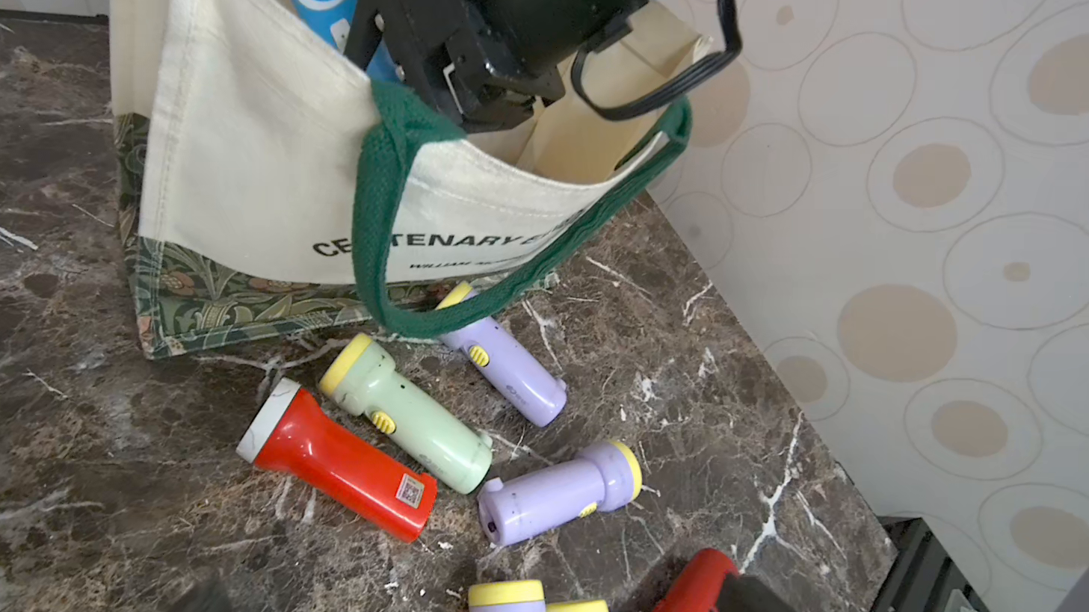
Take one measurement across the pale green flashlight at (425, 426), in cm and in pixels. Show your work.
Physical size ≈ 11.8 cm
Endpoints: (337, 358), (485, 473)
Size in the image = √((485 - 337)² + (473 - 358)²) = 187 px
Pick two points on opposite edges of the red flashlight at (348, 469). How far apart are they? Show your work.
Physical size ≈ 11.4 cm
Endpoints: (258, 412), (427, 520)
Size in the image = √((427 - 258)² + (520 - 412)²) = 201 px
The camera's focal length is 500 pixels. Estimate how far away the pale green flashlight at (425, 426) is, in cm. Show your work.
Distance = focal length × physical size / size in the image = 500 × 11.8 / 187 = 31.6 cm
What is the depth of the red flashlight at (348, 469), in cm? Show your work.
Distance = focal length × physical size / size in the image = 500 × 11.4 / 201 = 28.4 cm
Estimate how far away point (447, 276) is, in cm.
30.9
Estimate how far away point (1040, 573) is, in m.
0.505
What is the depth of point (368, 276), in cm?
21.7
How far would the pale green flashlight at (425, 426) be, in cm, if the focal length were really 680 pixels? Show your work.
Distance = focal length × physical size / size in the image = 680 × 11.8 / 187 = 42.9 cm
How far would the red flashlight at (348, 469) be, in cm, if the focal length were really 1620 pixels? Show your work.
Distance = focal length × physical size / size in the image = 1620 × 11.4 / 201 = 91.9 cm
